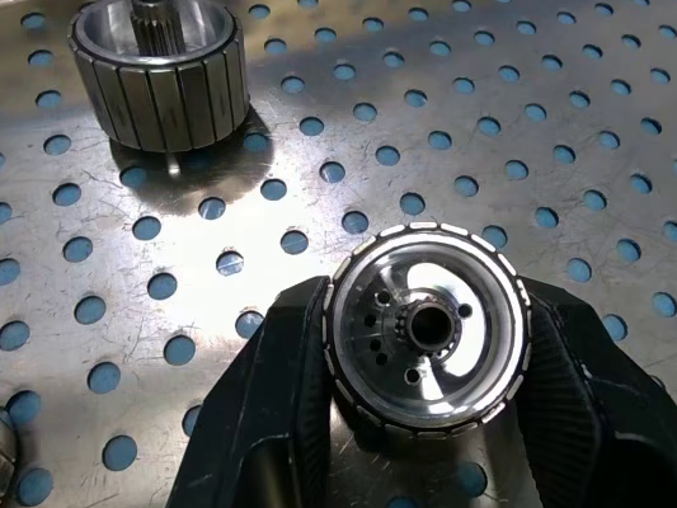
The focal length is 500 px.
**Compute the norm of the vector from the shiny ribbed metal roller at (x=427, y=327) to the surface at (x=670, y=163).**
about 98 mm

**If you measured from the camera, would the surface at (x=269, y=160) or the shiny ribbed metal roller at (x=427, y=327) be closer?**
the shiny ribbed metal roller at (x=427, y=327)

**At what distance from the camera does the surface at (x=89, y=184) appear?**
about 119 mm

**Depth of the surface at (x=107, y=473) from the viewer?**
about 93 mm

